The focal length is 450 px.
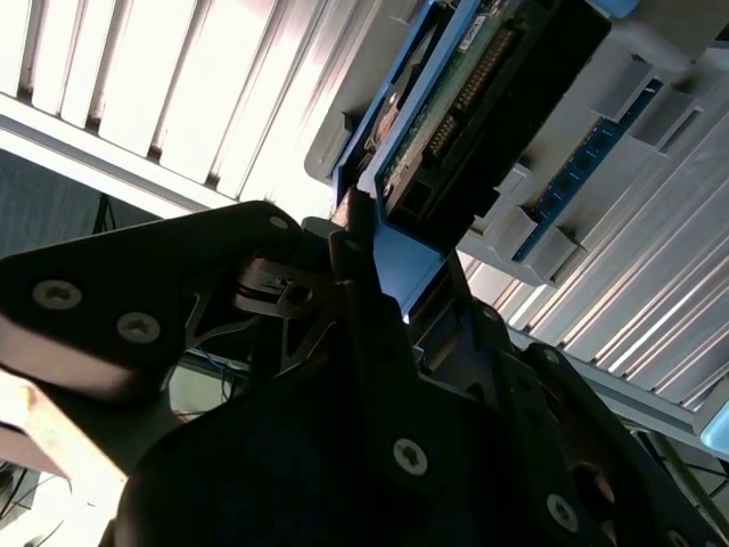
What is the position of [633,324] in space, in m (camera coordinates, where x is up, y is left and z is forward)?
(-0.045, -0.232, 0.383)

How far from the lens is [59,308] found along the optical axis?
0.07 meters

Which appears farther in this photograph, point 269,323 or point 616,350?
point 616,350

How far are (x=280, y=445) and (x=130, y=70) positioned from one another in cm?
27.9

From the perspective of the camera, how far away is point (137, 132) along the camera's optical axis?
28.5 cm

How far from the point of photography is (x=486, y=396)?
93 millimetres

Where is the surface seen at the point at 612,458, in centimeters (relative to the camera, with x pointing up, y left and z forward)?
(-3.9, -5.2, 9.3)

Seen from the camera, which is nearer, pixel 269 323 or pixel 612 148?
pixel 269 323

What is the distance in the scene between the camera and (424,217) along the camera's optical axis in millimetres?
129

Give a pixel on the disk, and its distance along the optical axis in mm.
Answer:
(490, 80), 112 mm

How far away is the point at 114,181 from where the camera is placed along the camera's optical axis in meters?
0.30

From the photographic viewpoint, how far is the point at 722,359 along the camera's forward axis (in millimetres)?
407

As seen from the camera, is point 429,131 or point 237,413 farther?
point 429,131

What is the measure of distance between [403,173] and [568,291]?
27.8 cm

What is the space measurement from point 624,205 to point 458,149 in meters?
0.26

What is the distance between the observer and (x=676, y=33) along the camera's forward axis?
0.14 meters

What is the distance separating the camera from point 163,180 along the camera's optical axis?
0.30 metres

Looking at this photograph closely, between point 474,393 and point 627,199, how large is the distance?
0.29 m
